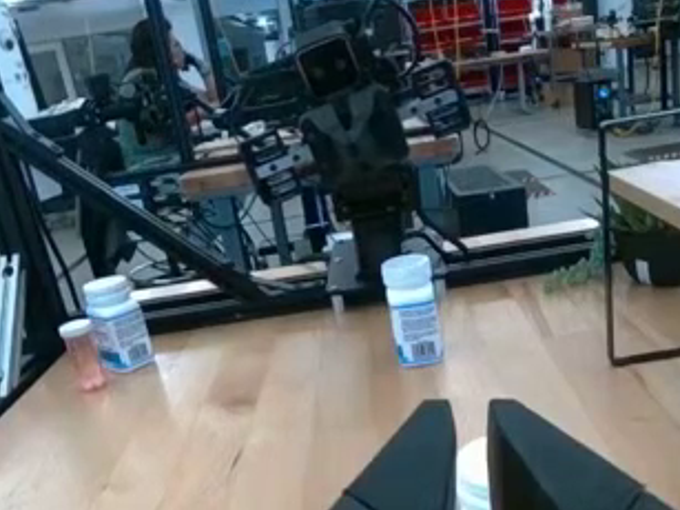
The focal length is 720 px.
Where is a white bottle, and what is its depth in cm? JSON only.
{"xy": [408, 267], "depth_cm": 57.0}
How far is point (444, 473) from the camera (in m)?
0.08
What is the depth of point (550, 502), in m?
0.07
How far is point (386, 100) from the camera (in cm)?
56.8
